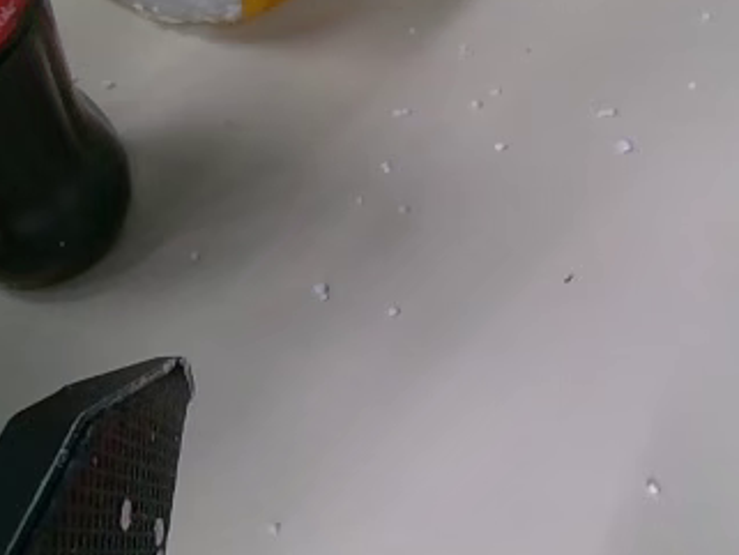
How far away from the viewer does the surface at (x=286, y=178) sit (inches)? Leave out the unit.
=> 10
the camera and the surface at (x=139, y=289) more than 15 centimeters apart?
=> yes
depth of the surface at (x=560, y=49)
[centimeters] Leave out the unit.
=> 29
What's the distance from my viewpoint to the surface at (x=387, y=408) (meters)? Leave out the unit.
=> 0.22
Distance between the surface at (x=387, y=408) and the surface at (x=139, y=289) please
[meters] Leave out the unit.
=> 0.07
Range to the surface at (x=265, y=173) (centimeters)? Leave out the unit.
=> 26
